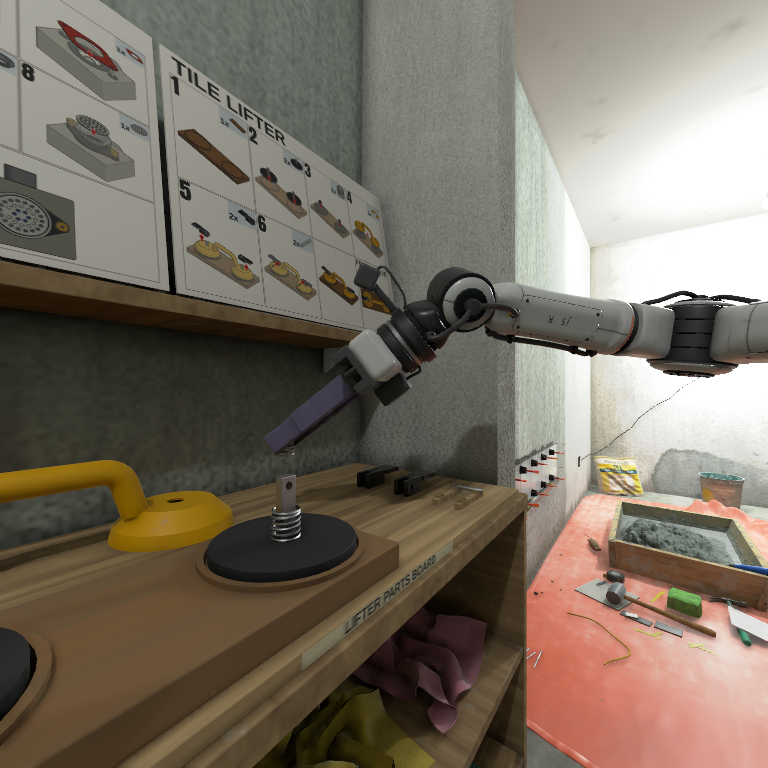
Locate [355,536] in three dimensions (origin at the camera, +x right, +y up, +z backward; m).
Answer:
(-0.023, -0.125, -0.299)

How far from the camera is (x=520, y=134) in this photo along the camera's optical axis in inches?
70.58

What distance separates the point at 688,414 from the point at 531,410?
2506 millimetres

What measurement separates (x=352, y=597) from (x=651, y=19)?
233.4cm

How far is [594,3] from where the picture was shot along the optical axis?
1.430 m

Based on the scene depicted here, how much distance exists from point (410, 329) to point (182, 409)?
33.2 centimetres

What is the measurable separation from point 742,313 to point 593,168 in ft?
9.082

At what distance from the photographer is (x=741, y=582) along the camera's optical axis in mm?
1682

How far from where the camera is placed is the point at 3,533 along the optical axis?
13.94 inches

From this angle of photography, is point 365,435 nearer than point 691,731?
Yes

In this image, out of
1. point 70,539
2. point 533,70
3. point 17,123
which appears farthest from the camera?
point 533,70

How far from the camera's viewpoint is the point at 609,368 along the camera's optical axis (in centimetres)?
375.7

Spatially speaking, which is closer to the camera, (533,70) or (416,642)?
(416,642)

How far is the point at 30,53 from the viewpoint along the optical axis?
0.318 metres

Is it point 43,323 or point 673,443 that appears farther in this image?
point 673,443

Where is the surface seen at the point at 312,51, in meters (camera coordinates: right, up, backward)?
(-0.134, 0.623, -0.683)

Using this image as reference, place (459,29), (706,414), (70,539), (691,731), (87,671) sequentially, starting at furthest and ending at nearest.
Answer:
(706,414), (691,731), (459,29), (70,539), (87,671)

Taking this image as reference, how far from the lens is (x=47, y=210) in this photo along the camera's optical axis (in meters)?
0.307

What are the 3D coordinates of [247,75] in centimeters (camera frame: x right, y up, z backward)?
(-21.4, 48.4, -57.2)

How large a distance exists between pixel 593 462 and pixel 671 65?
10.677 ft

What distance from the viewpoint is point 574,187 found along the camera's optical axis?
272.8 cm

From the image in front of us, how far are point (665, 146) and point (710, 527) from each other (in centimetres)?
247.0

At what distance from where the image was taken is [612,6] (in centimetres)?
144.1
